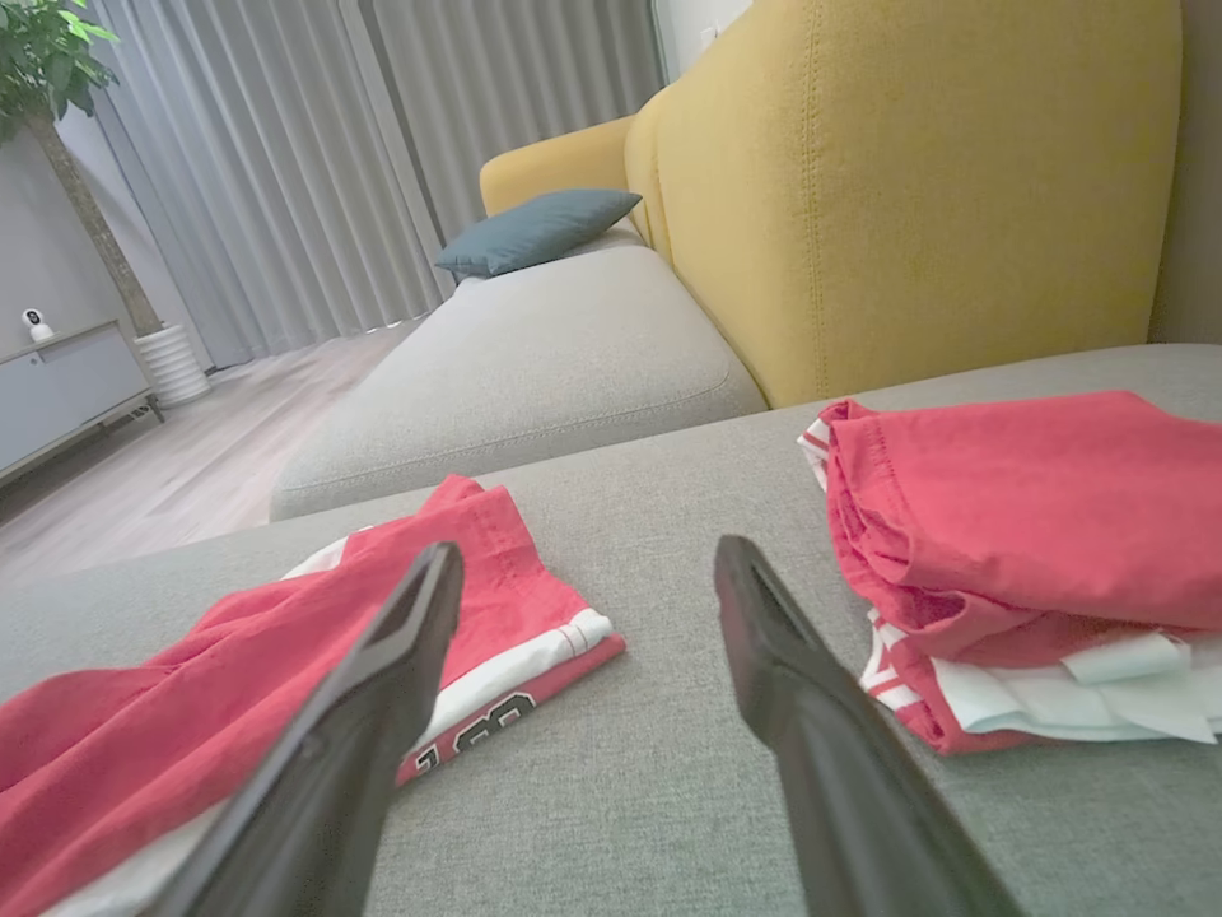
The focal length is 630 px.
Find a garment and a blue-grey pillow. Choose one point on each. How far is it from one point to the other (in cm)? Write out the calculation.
Garment: pixel (117, 749), depth ≈ 20.8 cm
Blue-grey pillow: pixel (525, 237), depth ≈ 161.9 cm
Gap in the image plane ≈ 78.6 cm
Depth gap = 161.9 - 20.8 = 141.1 cm
Distance = √(gap in the image plane² + depth gap²) = √(78.6² + 141.1²) = 161.5 cm
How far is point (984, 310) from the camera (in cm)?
50.9
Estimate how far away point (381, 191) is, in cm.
347.2
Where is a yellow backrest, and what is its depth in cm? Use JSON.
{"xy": [899, 163], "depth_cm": 45.9}
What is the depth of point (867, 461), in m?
0.250
